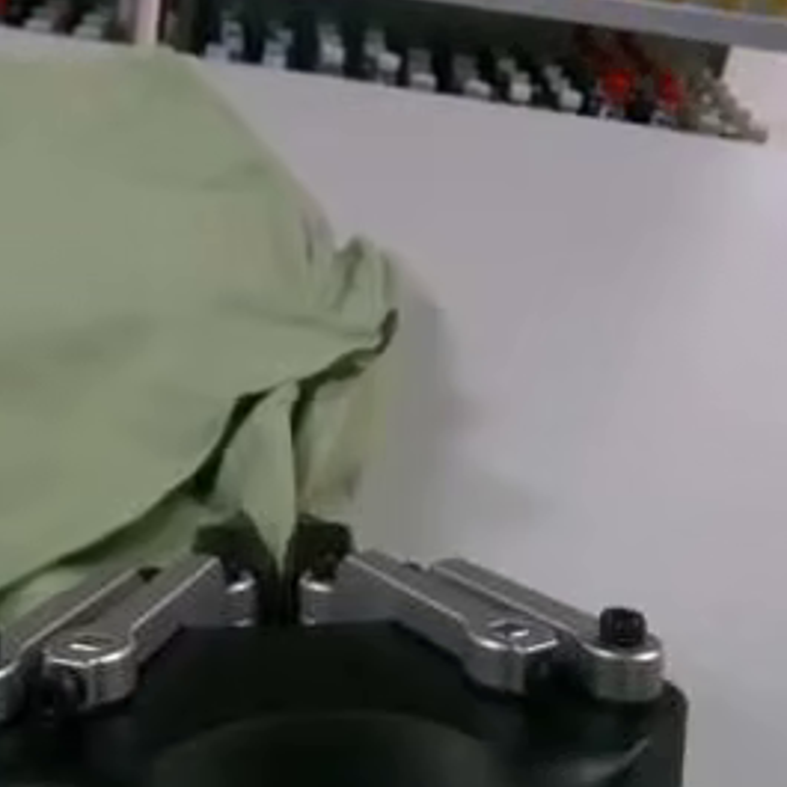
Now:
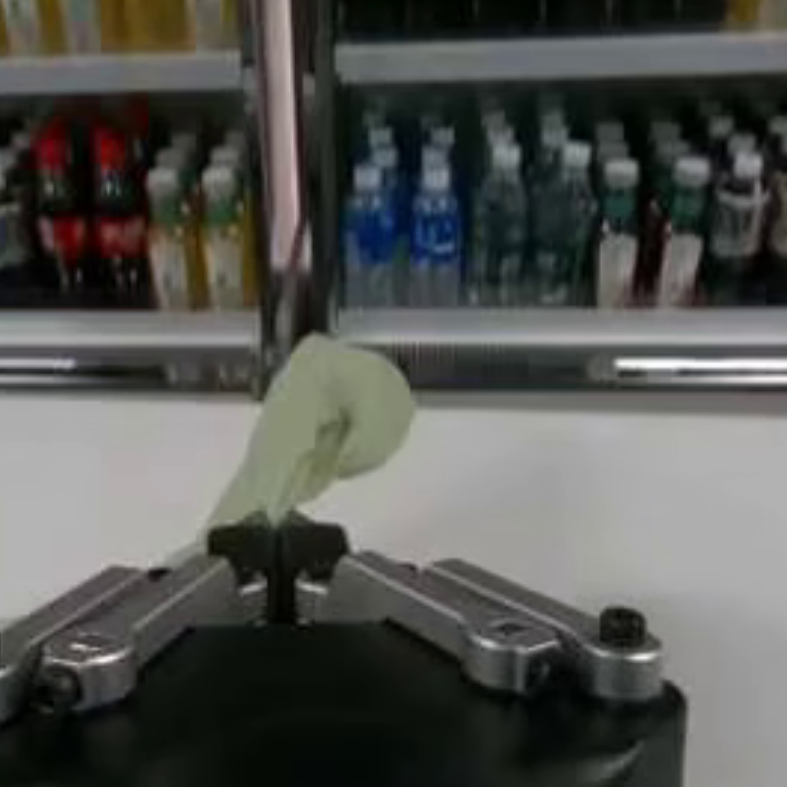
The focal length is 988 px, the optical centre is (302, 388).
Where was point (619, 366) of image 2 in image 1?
hidden
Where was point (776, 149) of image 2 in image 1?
[544, 87]
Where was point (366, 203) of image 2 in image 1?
hidden
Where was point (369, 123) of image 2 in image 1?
[224, 16]
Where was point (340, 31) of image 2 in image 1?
out of view
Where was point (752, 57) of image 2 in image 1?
[531, 2]
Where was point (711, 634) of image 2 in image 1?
[386, 151]
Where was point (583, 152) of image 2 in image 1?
[394, 61]
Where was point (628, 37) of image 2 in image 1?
out of view
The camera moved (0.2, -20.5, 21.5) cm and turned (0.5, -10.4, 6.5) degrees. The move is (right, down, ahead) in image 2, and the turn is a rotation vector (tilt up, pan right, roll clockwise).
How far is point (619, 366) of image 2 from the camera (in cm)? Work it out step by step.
Match in image 1: hidden, so can't triangulate
Estimated depth ≈ 121.2 cm
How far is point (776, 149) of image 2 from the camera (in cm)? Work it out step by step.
Match in image 1: (544, 87)
Lens distortion: small
With the camera's turn undone = (544, 87) rotated by (-0.5, 10.4, -6.5) degrees = (705, 41)
Parallax in y = 41 - 149 = -108 px
Pixels from centre = 41 - 388 = -347 px
Depth = (focal length * move down - pixels from centre * move ahead) / parallax = (988 * (-20.5) - (-347) * 21.5) / (-108) = (-20254 - (-7460.5)) / (-108) = -12793.5 / (-108) = 118.5 cm
